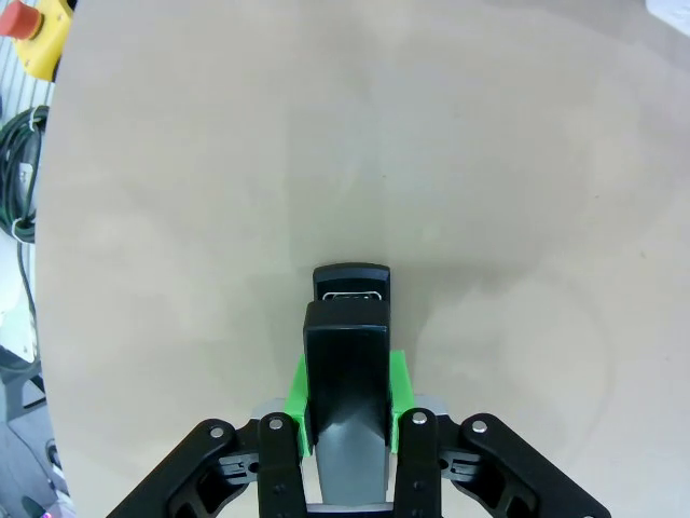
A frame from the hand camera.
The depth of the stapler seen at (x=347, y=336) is 112 millimeters.
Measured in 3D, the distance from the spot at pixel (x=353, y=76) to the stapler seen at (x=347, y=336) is 110 millimeters.
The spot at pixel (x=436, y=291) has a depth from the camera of 166 millimeters.
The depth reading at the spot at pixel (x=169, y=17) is 158 millimeters.
